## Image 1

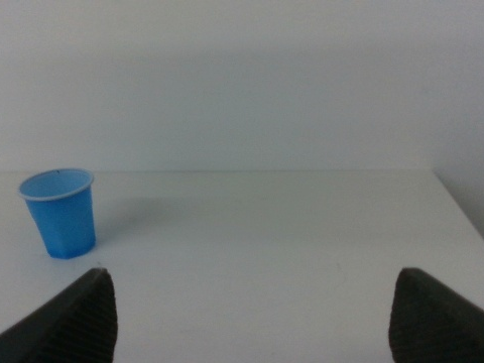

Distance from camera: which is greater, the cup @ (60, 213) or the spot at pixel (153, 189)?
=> the spot at pixel (153, 189)
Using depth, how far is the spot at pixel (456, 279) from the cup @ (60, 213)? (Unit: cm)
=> 37.3 centimetres
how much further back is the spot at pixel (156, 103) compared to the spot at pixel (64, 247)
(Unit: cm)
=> 16.0 centimetres
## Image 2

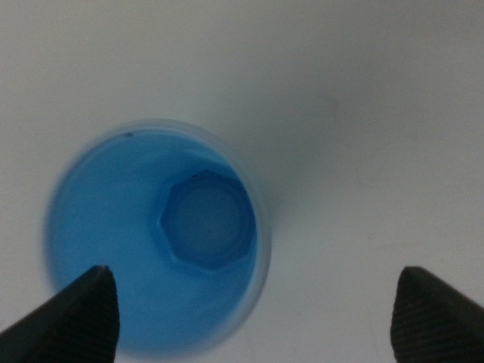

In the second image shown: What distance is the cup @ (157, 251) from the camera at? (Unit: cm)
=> 20.4 centimetres
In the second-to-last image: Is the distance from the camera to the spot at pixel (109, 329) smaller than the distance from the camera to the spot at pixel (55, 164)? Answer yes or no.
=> yes
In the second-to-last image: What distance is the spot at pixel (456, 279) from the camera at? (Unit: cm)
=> 41.9 centimetres
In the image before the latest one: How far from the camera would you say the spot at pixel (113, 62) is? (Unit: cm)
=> 59.7 centimetres
